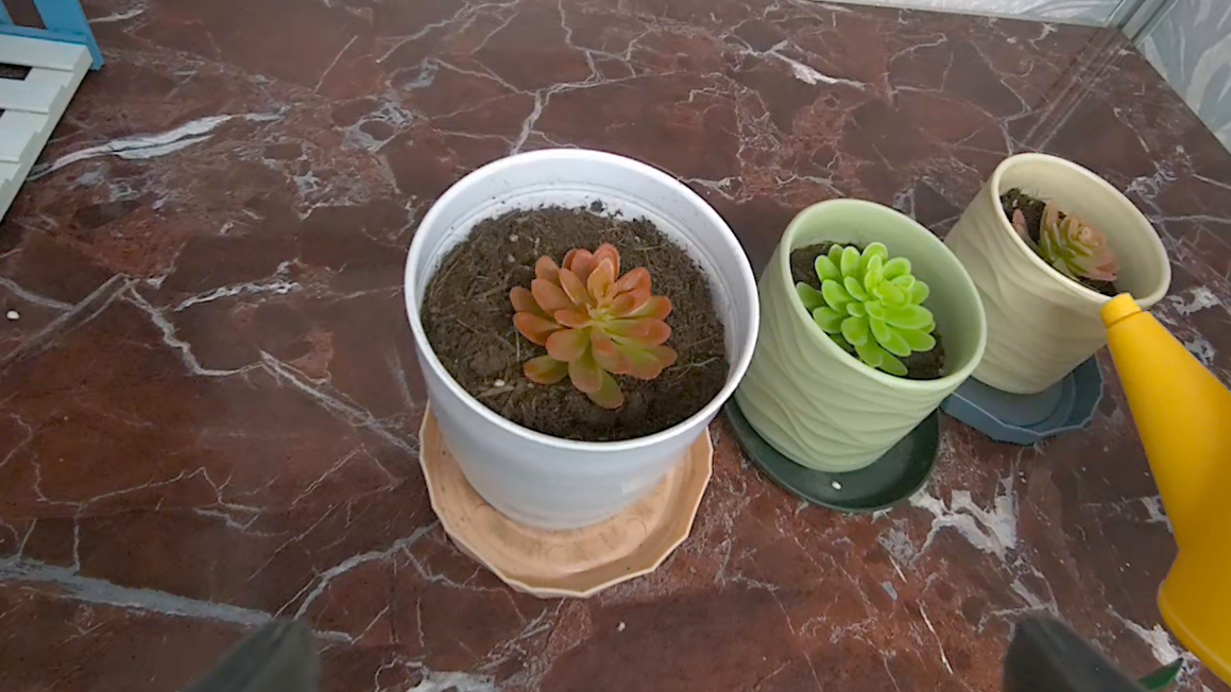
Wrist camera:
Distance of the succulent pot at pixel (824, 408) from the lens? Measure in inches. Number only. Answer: 12.8
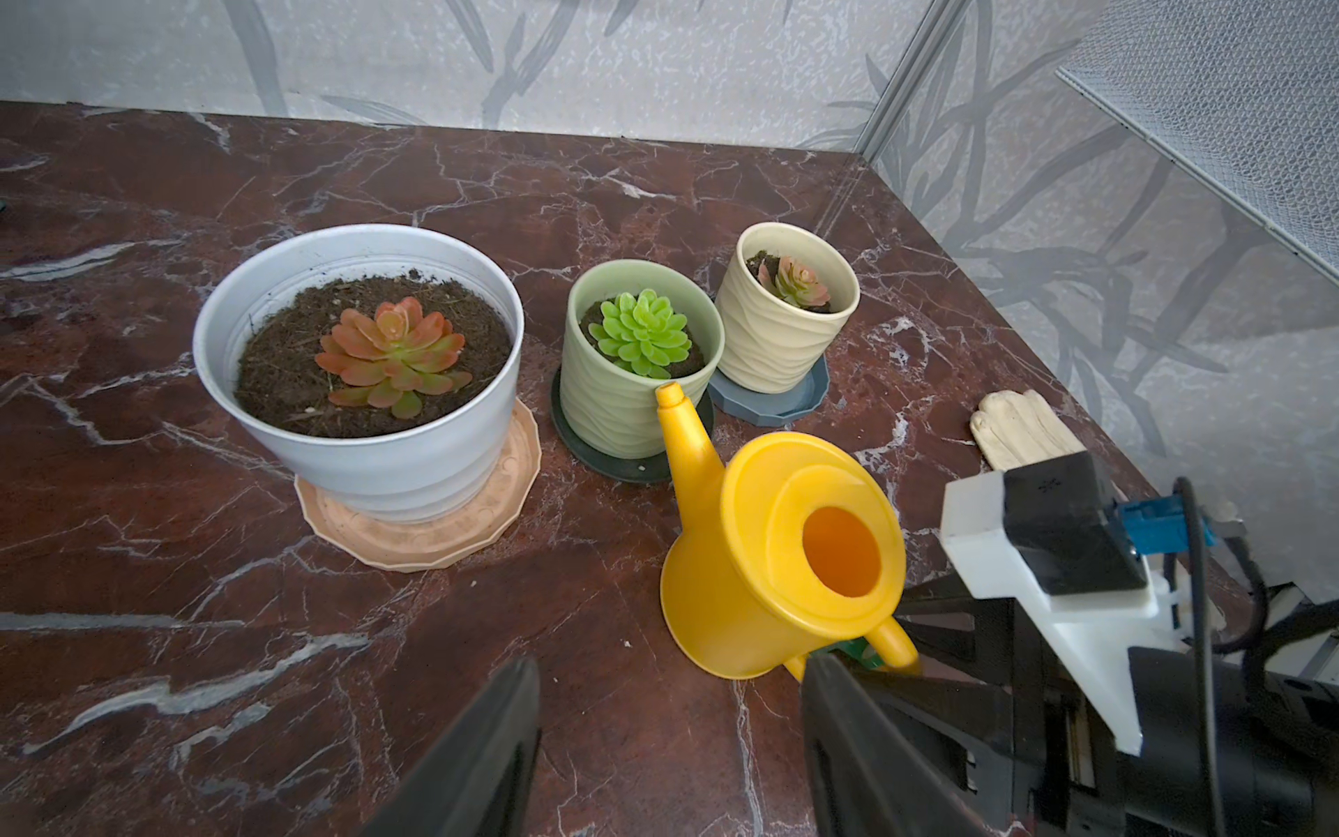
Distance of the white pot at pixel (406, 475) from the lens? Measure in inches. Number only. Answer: 8.3
